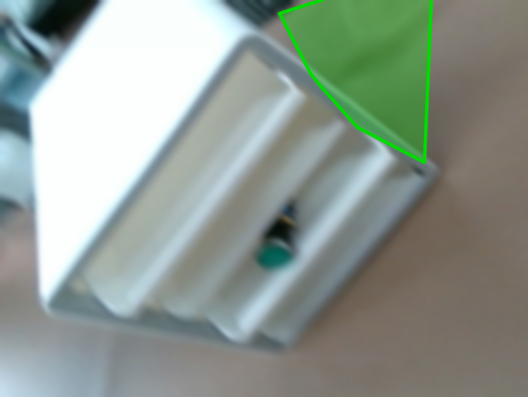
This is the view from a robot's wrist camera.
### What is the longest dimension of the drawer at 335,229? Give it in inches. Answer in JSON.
{"value_in": 17.0}

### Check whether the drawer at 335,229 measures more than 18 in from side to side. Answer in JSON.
{"value": false}

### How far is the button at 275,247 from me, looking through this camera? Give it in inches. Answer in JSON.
{"value_in": 20.6}

